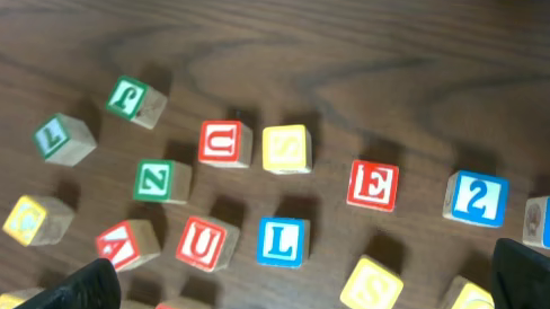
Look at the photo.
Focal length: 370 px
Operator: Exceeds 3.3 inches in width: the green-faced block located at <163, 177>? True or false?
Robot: False
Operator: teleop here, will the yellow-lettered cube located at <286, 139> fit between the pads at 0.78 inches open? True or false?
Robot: False
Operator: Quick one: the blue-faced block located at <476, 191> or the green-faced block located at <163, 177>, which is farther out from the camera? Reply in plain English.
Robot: the green-faced block
